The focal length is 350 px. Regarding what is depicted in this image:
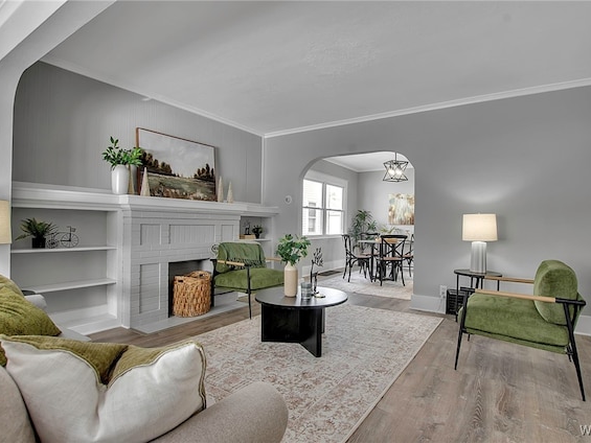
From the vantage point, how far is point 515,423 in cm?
199

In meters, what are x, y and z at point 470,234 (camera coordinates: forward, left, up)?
(3.80, -1.96, -0.15)

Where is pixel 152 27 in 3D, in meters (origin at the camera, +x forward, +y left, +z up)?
(2.87, 1.17, 1.59)

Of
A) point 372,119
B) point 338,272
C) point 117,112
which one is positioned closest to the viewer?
point 117,112

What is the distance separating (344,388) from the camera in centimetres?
242

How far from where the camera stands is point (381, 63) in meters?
3.39

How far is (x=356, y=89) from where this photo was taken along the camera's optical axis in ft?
13.4

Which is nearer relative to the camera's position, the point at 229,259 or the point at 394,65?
the point at 394,65

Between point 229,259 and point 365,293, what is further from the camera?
point 365,293

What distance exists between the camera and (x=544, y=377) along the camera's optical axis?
2579 mm

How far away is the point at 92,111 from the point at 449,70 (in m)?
3.85

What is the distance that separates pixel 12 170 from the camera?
322 centimetres

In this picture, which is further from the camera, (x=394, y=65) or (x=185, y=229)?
(x=185, y=229)

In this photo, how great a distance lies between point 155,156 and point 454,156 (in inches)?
151

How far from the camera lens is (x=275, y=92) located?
167 inches

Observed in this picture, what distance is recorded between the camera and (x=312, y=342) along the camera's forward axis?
119 inches

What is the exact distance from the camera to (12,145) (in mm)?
3011

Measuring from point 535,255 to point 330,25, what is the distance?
11.2ft

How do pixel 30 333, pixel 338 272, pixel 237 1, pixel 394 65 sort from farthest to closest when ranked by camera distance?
1. pixel 338 272
2. pixel 394 65
3. pixel 237 1
4. pixel 30 333

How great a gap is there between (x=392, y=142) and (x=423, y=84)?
1128 millimetres

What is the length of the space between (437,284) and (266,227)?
118 inches

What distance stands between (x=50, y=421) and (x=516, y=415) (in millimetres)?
2412

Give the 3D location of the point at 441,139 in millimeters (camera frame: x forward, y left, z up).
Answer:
(4523, -1947, 1091)
